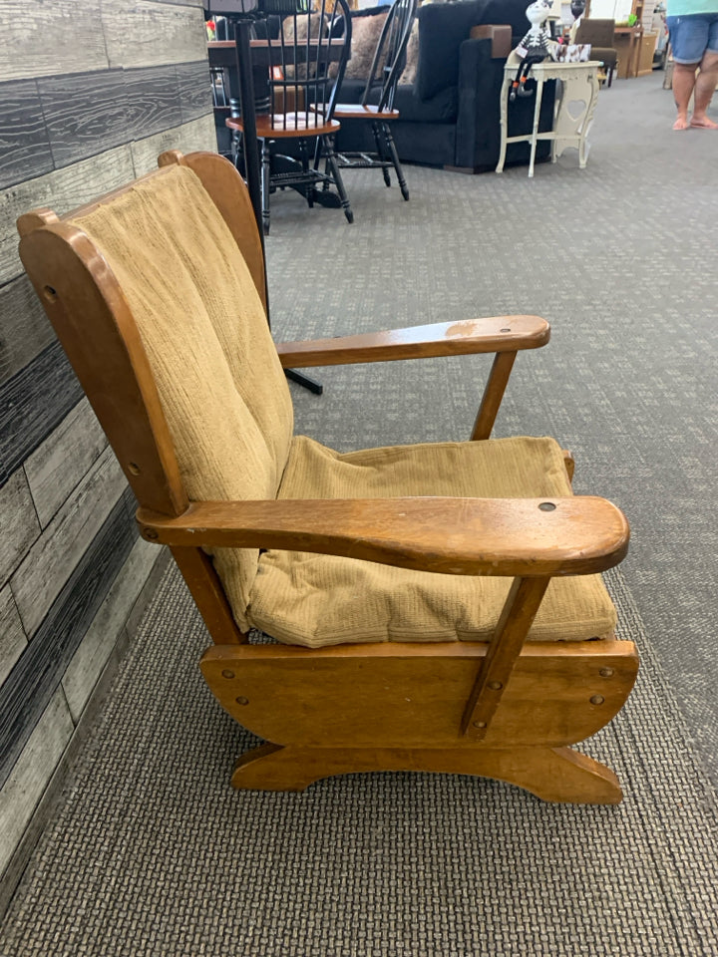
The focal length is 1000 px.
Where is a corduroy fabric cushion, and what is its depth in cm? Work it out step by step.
Pixel: (200, 346)
Endpoints: (153, 178), (244, 625)
Span in pixels = √((244 − 153)² + (625 − 178)²) = 456 px
Actual span ≈ 58.4 cm
Depth = focal length × actual span / span in pixels = 1000 × 58.4 / 456 = 128.1 cm
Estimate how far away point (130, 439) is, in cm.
110.6
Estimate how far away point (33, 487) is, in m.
1.392
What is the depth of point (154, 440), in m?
1.102
